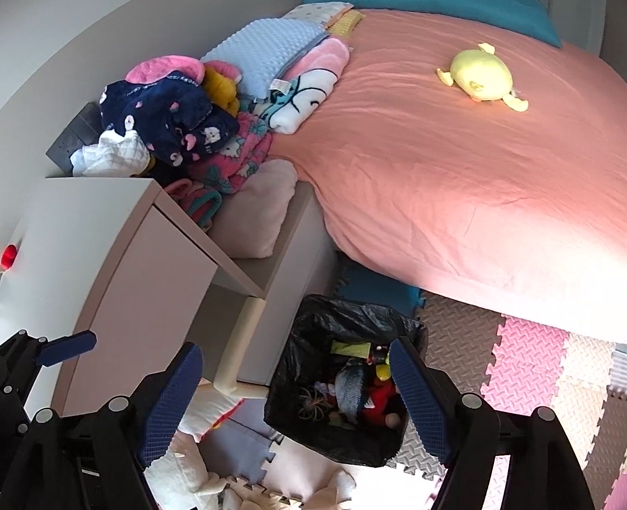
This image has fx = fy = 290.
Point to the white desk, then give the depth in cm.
85,244, 24.2 centimetres
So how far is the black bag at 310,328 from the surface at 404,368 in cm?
about 64.9 centimetres
